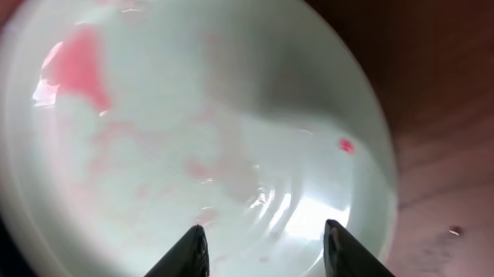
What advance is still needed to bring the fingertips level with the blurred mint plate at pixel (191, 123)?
That'd be 0.064 m.
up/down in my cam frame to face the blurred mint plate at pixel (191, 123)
Direction: up.
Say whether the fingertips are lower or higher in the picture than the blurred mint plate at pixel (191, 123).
The fingertips are lower in the picture.
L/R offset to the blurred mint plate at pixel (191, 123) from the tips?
0.030 m to the left.
